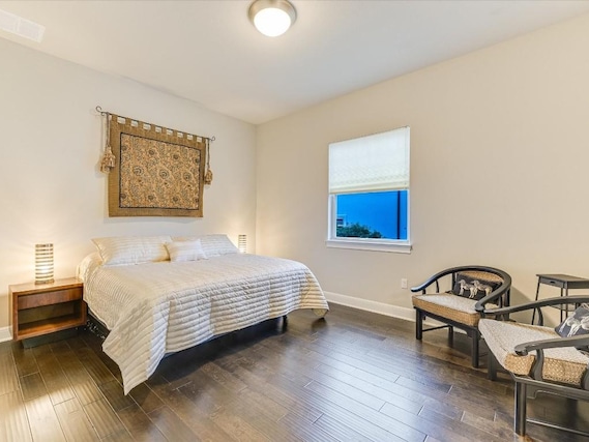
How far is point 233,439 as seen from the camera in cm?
152

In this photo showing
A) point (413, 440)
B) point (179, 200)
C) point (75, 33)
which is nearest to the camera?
point (413, 440)

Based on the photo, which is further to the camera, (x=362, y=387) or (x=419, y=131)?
(x=419, y=131)

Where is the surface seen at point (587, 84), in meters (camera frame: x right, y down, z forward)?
(2.43, -1.14, 2.43)

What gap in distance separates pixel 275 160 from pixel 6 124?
3.26 meters

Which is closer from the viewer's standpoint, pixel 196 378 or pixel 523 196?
pixel 196 378

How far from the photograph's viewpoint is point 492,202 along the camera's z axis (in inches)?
112

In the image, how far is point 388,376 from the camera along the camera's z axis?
2171 millimetres

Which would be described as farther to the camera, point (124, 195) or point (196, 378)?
point (124, 195)

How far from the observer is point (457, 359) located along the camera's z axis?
2.43 metres

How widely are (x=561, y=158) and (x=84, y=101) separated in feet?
15.7

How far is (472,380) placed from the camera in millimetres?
2124

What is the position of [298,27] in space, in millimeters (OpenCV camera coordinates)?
(31, -1706, 2497)

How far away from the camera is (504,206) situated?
110 inches

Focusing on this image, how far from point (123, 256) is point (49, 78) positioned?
2015mm

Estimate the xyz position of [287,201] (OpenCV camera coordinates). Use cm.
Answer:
(-13, -32, 462)

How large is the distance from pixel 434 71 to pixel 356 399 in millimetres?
3321

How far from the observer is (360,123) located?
12.4ft

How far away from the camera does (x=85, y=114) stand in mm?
3132

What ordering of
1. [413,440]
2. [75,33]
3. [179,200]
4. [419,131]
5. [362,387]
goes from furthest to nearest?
[179,200] → [419,131] → [75,33] → [362,387] → [413,440]

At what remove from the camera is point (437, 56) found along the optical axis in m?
3.01

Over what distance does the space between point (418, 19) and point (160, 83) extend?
2.95 metres

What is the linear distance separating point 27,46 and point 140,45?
1144mm
